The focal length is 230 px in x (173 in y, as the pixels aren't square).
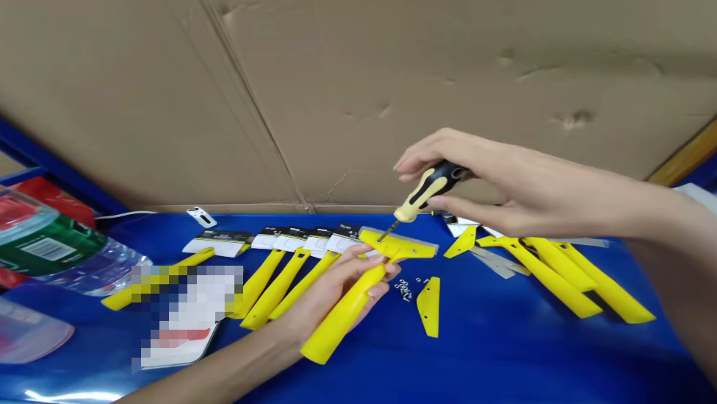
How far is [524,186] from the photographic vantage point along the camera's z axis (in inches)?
5.07

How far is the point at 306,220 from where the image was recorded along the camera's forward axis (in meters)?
0.475

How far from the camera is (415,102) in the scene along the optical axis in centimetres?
30.5

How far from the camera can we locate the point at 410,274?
34.4 cm

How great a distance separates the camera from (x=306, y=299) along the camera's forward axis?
0.805ft

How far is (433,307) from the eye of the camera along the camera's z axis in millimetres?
293

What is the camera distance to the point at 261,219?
1.719ft

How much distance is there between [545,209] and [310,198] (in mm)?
419

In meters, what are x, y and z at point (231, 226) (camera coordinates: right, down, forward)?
(-0.263, 0.070, 0.509)

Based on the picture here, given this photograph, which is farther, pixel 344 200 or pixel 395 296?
pixel 344 200

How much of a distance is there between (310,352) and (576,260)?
380mm

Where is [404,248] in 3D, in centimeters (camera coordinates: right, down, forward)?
(5.9, 7.9, 28.8)

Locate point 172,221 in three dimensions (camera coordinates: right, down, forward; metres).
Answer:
(-0.481, 0.071, 0.649)

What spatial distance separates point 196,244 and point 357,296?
1.229ft

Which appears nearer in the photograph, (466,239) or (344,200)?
(466,239)

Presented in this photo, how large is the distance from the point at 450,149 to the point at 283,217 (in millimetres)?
422

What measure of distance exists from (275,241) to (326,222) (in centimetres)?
10.0

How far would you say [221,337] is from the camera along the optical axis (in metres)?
0.300

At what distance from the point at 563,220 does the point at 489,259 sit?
265 millimetres

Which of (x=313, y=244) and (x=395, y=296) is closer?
(x=395, y=296)

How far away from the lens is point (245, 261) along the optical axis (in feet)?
1.393
